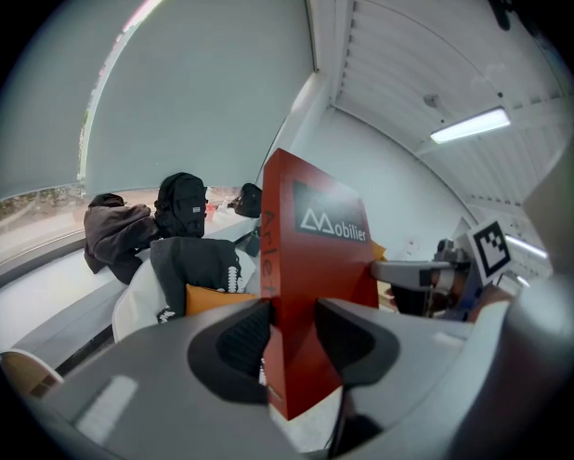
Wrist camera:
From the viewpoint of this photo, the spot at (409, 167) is 217.4 cm away.
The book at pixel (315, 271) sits 10.9 cm from the camera.
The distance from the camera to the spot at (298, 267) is 10.4 cm.
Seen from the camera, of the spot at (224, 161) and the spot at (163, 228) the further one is the spot at (224, 161).
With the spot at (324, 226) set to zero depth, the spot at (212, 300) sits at 47.6 cm.
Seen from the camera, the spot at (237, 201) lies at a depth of 155.2 cm.
